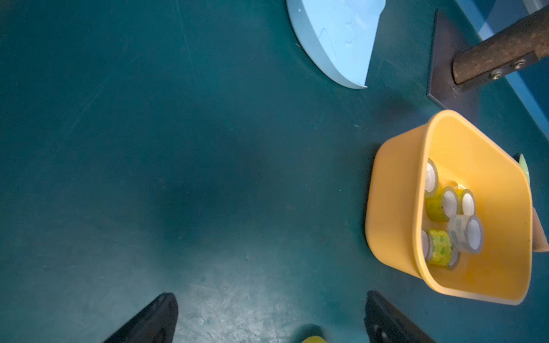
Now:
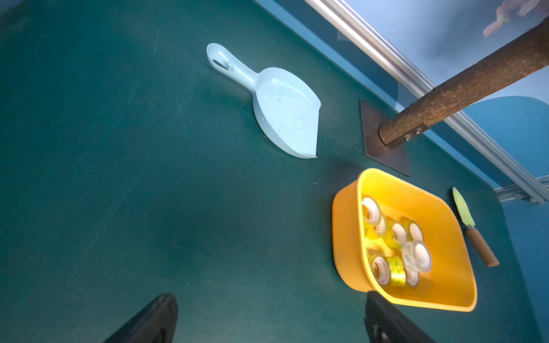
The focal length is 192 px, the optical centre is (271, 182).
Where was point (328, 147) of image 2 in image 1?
[381, 76]
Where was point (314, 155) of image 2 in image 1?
[362, 85]
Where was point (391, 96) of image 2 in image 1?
[480, 11]
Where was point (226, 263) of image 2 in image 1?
[230, 217]
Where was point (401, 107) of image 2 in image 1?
[490, 30]
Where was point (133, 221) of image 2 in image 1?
[100, 147]
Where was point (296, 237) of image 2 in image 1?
[323, 193]
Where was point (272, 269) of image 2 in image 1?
[288, 229]
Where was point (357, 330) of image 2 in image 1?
hidden
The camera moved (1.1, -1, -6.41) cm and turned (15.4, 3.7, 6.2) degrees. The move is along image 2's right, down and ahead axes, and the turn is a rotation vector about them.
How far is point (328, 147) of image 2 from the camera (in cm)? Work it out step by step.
Match in image 1: (381, 76)
Lens distortion: small, but non-square pixels can throw off triangulation
Depth ≈ 33.5 cm
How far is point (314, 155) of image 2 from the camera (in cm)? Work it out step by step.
Match in image 1: (362, 85)
Lens distortion: small, but non-square pixels can throw off triangulation
Depth ≈ 30.5 cm
